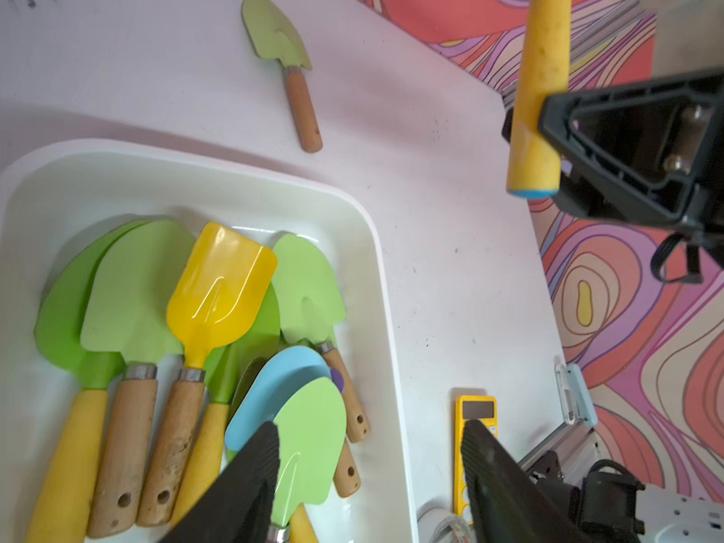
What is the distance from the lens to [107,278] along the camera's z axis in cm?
20.5

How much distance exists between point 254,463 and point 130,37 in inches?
13.51

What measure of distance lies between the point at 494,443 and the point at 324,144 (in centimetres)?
34.7

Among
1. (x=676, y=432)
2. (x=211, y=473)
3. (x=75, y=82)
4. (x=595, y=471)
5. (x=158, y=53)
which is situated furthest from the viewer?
(x=676, y=432)

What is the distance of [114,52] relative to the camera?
0.830ft

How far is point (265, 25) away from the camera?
33.9cm

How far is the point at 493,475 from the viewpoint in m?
0.071

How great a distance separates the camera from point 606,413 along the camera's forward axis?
0.624m

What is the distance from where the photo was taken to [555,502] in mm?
412

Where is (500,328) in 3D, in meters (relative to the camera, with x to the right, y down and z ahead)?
(0.236, 0.090, 0.509)

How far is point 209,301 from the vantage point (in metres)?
0.233

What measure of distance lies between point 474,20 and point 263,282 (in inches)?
24.59

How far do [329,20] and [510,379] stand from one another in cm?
57.6

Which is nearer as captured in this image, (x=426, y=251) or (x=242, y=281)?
(x=242, y=281)

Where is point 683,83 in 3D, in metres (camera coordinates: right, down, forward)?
(0.151, -0.082, 0.136)

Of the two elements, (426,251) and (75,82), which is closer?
(75,82)

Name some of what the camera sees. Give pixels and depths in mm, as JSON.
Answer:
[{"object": "green shovel", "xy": [276, 38], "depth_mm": 340}]

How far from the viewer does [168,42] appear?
28.0cm
